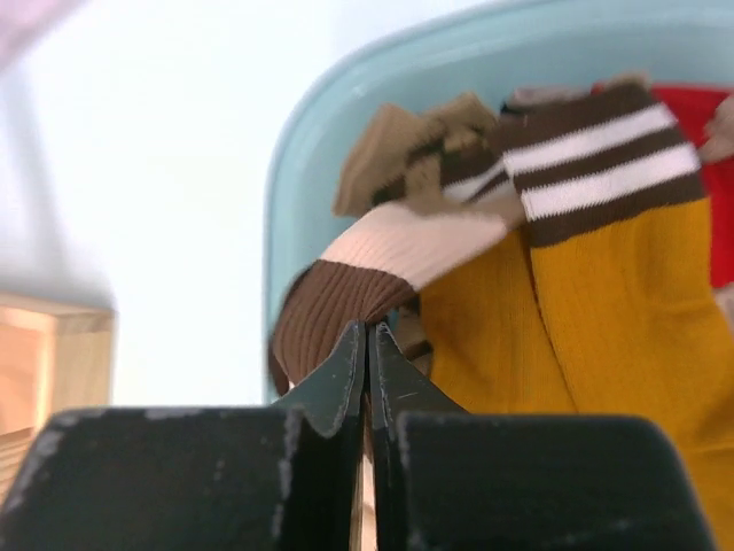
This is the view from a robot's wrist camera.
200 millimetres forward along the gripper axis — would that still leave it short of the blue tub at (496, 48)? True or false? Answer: False
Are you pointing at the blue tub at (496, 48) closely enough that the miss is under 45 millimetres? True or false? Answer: False
